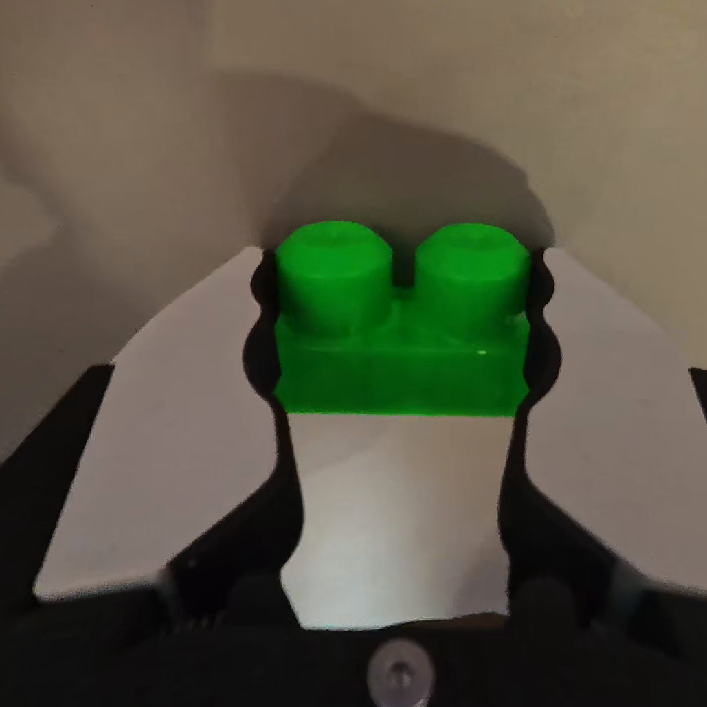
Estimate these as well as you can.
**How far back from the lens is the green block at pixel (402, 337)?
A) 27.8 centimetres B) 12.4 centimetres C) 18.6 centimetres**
B)

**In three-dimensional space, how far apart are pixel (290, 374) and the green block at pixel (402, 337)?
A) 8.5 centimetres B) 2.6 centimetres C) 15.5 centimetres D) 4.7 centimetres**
B)

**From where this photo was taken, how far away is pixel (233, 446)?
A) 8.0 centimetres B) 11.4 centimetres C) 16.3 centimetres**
A)

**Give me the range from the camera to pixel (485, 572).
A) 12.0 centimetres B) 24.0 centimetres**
B)

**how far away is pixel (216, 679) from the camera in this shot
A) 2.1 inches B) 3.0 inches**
A)

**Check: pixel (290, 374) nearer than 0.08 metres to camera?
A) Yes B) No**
B)

